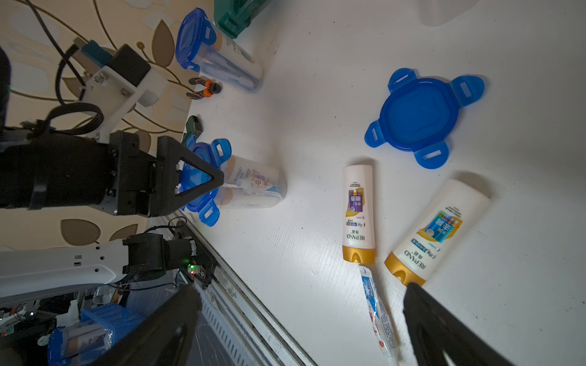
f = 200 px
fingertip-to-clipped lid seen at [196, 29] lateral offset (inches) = left by 6.5
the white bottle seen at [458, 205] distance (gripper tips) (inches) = 7.7
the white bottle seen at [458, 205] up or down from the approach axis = down
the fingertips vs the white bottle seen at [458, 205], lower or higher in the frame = lower
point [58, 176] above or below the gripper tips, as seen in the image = above
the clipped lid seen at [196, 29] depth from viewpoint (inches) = 12.8
